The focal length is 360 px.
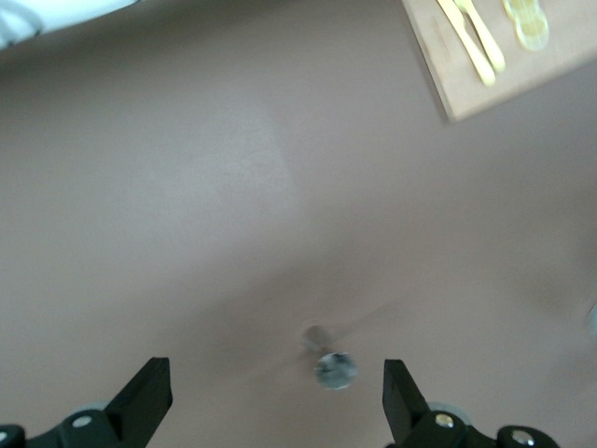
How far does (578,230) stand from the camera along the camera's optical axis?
638 mm

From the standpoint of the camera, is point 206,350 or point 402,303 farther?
point 402,303

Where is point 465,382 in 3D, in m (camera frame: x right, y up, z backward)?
(0.281, -0.264, -0.613)

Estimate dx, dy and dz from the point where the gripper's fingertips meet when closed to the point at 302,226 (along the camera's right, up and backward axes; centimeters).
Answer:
(1.2, 6.4, -37.8)

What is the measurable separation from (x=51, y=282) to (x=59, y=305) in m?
0.033

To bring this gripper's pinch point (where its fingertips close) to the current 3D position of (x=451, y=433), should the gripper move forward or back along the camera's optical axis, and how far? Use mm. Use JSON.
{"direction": "back", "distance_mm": 67}

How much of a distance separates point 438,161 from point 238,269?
35.8cm

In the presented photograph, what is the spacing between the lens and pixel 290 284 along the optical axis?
545mm

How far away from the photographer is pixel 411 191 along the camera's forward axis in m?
0.572

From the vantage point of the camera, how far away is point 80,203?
0.482 metres

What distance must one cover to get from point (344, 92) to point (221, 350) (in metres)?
0.425

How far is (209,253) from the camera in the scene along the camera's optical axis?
51.9 centimetres

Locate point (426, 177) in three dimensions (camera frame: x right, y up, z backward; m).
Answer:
(0.200, 0.080, -0.575)

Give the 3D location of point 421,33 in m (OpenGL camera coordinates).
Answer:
(0.181, 0.295, -0.543)

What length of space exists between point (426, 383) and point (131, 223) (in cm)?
52.7

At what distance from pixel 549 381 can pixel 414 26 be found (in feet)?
2.143

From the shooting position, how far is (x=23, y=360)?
0.481m

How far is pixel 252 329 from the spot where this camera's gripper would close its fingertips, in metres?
0.390

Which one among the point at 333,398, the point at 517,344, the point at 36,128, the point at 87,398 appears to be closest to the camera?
the point at 36,128

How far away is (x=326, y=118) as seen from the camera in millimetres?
539

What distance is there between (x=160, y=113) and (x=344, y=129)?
10.37 inches

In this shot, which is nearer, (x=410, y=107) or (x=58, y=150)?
(x=58, y=150)

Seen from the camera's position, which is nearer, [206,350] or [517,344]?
[206,350]

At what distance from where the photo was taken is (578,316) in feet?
2.131

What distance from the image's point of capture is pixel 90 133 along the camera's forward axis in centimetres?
47.9

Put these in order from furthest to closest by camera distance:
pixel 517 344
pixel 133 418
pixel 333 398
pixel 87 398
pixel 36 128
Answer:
pixel 517 344
pixel 333 398
pixel 87 398
pixel 36 128
pixel 133 418

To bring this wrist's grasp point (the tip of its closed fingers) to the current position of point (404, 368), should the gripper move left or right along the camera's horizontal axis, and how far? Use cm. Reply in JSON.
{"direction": "right", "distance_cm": 5.6}
